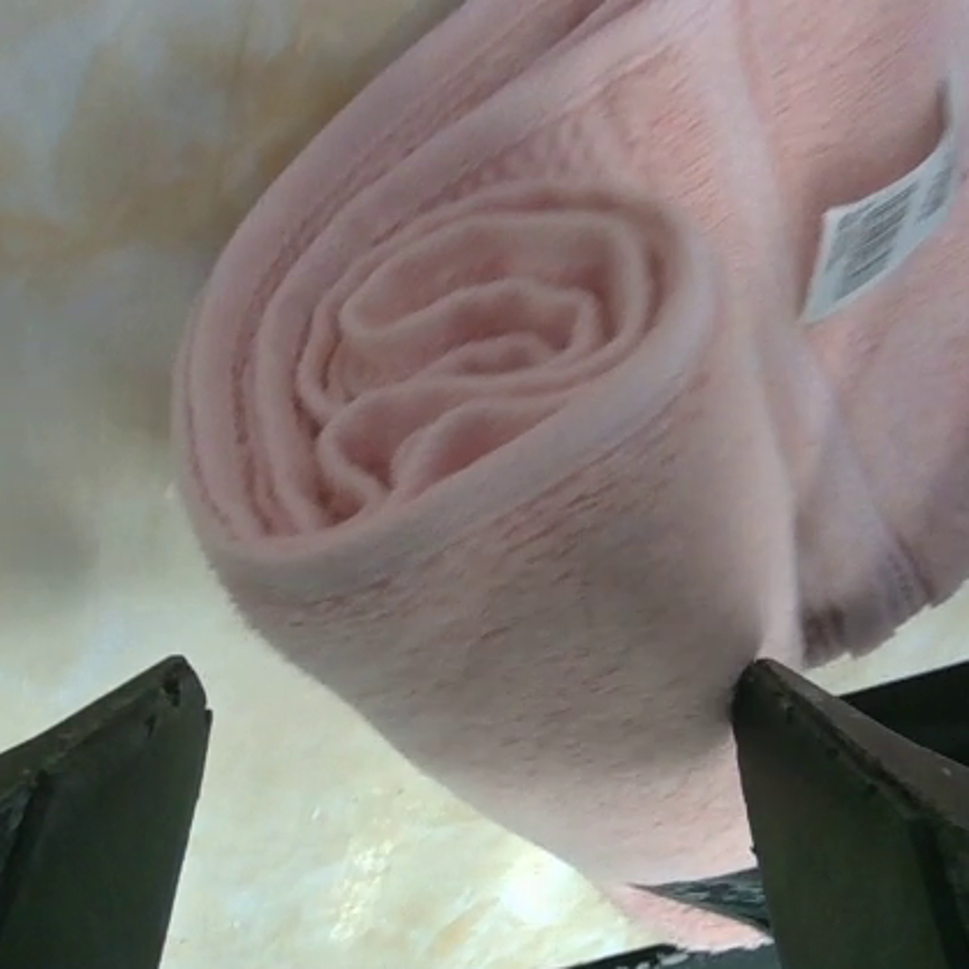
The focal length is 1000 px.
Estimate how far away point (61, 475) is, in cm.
15.0
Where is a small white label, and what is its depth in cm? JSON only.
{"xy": [877, 230], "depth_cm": 19.3}
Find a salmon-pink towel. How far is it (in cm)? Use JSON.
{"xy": [570, 484], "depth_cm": 11.8}
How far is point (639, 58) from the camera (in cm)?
14.7
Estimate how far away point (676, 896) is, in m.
0.197
